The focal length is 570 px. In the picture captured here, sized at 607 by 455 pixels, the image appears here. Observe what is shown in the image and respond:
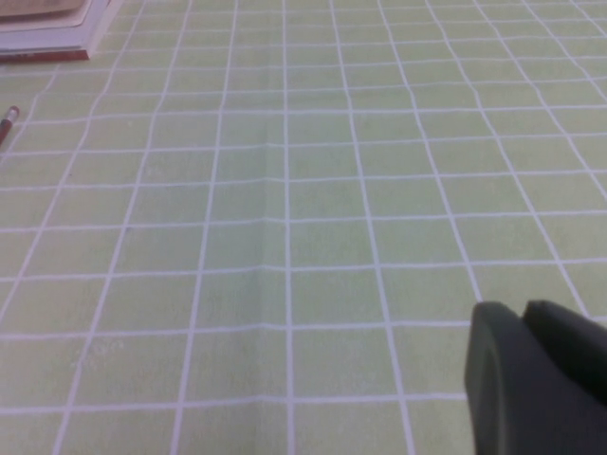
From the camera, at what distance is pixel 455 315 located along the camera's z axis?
28.1 cm

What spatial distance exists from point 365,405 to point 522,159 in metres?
0.214

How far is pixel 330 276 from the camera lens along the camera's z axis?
11.91 inches

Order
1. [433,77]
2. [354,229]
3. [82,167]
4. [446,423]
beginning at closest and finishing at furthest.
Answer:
[446,423]
[354,229]
[82,167]
[433,77]

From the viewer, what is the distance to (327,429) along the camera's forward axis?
238 millimetres

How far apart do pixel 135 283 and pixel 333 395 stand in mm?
122

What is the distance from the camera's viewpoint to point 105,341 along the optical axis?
0.901 feet

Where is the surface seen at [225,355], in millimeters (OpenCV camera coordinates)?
(-33, 57, 266)

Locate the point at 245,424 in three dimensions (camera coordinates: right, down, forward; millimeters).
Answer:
(-21, 80, 241)

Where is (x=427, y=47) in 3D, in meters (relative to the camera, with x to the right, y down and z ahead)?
(0.114, -0.162, 0.502)

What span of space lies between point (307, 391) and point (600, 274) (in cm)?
16.7

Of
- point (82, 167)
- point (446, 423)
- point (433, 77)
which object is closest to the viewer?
point (446, 423)

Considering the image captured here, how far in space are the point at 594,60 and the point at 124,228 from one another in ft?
1.318

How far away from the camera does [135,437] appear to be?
23.8 cm

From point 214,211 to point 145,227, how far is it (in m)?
0.041

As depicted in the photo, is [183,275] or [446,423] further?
[183,275]

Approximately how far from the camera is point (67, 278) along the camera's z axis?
306 millimetres

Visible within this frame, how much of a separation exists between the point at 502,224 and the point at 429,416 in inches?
5.35

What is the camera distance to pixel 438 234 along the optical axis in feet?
1.065

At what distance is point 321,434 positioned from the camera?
0.236m

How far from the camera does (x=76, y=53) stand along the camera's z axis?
493 mm

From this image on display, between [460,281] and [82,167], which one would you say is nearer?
[460,281]
